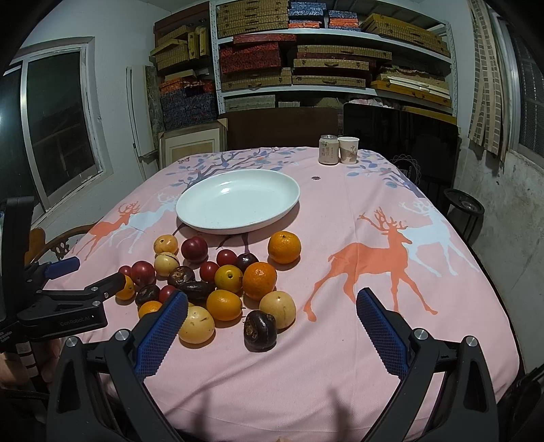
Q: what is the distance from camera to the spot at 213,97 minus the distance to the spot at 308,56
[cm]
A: 31.3 cm
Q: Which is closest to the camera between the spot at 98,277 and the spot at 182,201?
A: the spot at 98,277
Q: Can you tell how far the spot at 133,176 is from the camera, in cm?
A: 137.1 cm
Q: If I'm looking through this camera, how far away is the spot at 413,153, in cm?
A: 121.3 cm
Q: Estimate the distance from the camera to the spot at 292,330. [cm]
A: 20.5 cm
